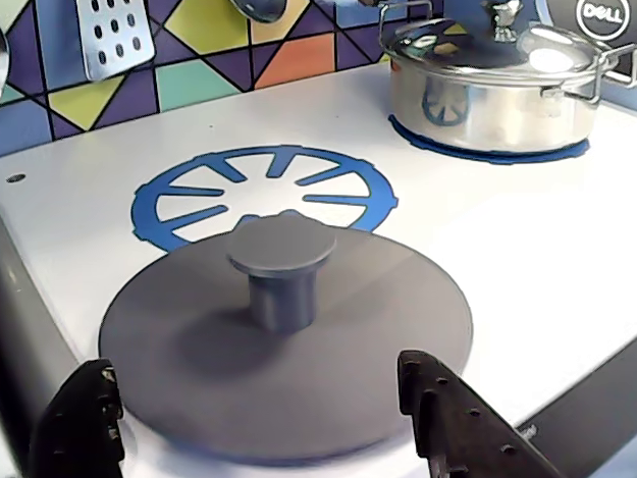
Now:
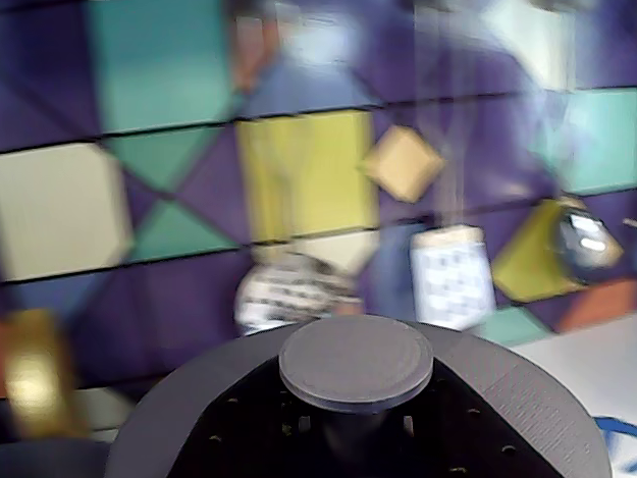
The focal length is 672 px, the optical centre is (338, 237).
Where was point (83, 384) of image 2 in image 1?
out of view
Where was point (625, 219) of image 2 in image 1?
out of view
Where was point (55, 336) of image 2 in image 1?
out of view
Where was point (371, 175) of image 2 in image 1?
out of view
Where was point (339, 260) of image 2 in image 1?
out of view
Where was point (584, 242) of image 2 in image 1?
out of view
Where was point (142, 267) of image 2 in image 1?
out of view
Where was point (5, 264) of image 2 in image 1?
out of view
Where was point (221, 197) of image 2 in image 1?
out of view
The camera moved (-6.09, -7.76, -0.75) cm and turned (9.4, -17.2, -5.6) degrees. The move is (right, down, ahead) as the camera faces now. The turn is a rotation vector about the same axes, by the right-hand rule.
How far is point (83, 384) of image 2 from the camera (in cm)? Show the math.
Match in image 1: out of view, so can't triangulate
Depth by eye ≈ 32.7 cm
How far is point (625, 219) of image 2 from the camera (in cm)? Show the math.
Match in image 1: out of view, so can't triangulate
Depth by eye ≈ 38.5 cm
